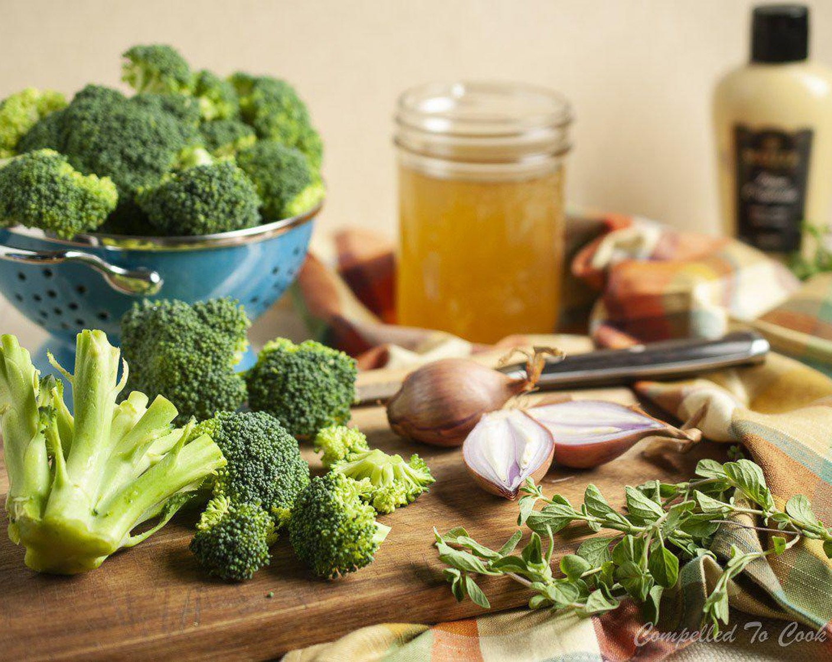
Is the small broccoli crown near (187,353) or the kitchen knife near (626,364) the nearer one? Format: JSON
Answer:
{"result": "small broccoli crown"}
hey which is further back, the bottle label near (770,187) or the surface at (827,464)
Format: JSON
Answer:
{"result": "bottle label near (770,187)"}
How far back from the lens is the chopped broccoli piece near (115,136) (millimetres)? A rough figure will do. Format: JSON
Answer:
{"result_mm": 554}
